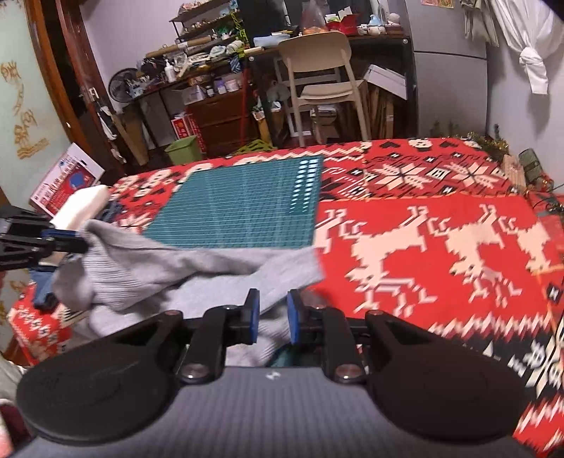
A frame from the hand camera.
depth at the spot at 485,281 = 0.2 metres.
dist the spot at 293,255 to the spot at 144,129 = 2.8 metres.
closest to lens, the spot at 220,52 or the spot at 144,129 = The spot at 220,52.
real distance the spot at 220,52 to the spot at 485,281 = 1.9 metres.
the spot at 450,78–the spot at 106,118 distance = 2.4 metres.
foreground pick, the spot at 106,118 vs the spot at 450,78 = The spot at 450,78.
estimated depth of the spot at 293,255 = 0.2 metres.
